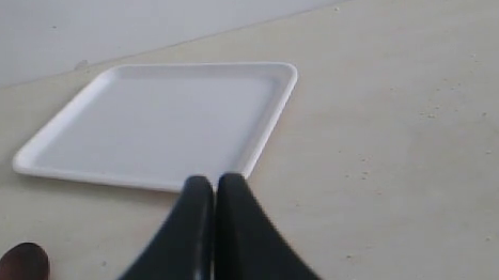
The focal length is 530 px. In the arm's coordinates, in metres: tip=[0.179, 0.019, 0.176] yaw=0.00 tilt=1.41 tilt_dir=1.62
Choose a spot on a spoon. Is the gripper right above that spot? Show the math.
Spoon: at (22, 269)
Where the gripper would land: below the image
Offset right in the image ≈ -0.199 m
Offset up in the image ≈ 0.180 m
Image right, in the arm's axes = (cos(yaw), sin(yaw)) = (cos(0.00), sin(0.00)) = (1.000, 0.000)
Image up, in the arm's axes = (-sin(yaw), cos(yaw)) = (0.000, 1.000)
Move = offset right × image right + offset up × image up = -0.199 × (1.000, 0.000) + 0.180 × (0.000, 1.000) = (-0.199, 0.180) m
New position = tip + move = (0.179, 0.019) + (-0.199, 0.180) = (-0.020, 0.199) m
Length of the move = √((-0.199)² + 0.180²) = 0.268 m
Lined up (within 0.02 m)? 0.268 ≥ 0.02, so no
